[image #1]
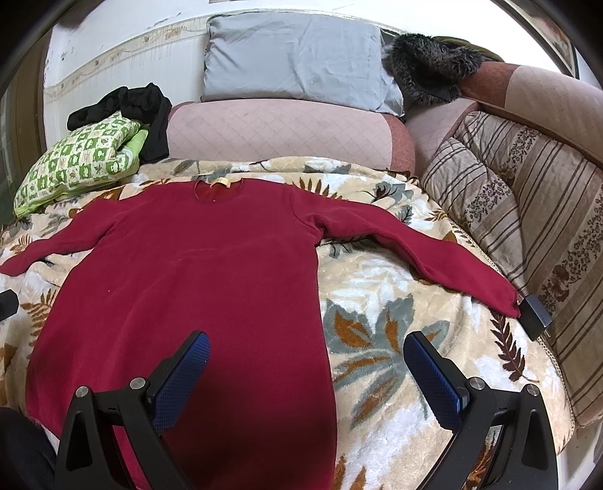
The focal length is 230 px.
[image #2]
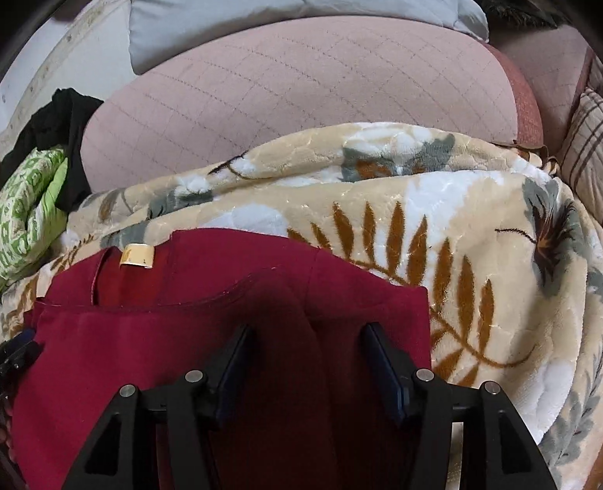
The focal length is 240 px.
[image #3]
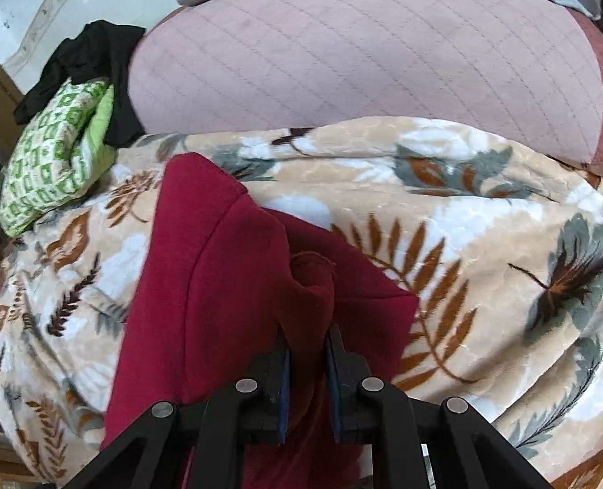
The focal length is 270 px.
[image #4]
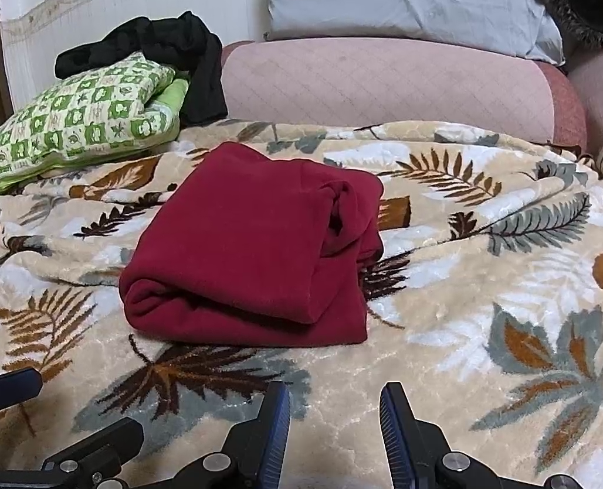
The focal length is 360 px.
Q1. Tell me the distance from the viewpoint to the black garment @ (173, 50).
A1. Somewhere near 64.5 centimetres.

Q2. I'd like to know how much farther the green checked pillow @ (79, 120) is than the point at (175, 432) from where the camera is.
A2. Estimated 34.8 centimetres.

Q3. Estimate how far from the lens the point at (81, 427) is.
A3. It's 18.3 centimetres away.

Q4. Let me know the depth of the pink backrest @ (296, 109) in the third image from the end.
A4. Maybe 21.0 centimetres.

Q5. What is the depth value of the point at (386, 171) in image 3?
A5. Approximately 24.5 centimetres.

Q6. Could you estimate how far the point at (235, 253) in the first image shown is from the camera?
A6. Its depth is about 28.4 centimetres.

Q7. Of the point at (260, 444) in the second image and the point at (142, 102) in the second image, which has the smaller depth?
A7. The point at (260, 444) in the second image, by the look of it.

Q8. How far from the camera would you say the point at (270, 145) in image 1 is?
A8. It's roughly 51.7 centimetres from the lens.

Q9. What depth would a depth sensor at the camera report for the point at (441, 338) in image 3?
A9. The depth is 17.0 centimetres.

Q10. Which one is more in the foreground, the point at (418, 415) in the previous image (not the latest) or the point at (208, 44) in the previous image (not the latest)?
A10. The point at (418, 415) in the previous image (not the latest) is in front.

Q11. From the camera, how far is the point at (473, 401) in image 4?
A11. About 18.6 centimetres.

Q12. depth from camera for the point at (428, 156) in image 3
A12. The depth is 22.7 centimetres.

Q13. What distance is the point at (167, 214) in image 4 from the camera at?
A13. 30.4 centimetres from the camera.

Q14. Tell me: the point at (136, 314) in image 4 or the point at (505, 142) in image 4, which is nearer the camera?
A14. The point at (136, 314) in image 4 is nearer.

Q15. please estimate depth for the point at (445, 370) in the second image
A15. Maybe 8.7 centimetres.

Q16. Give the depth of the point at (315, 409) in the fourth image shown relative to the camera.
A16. Somewhere near 19.4 centimetres.

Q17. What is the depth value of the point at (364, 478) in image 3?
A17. Looks like 12.8 centimetres.

